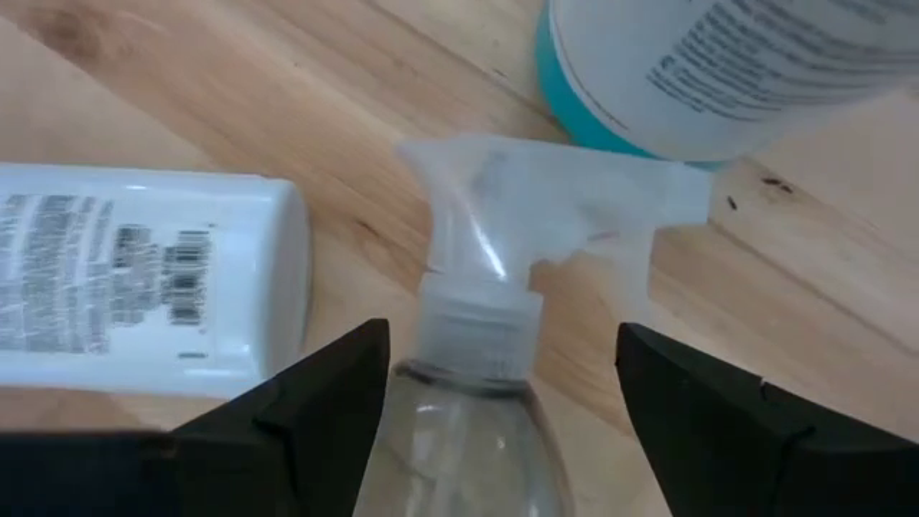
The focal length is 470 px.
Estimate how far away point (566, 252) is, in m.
0.117
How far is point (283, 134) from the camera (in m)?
0.162
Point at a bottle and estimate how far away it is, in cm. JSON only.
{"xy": [154, 259], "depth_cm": 12.5}
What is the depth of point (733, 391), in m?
0.070
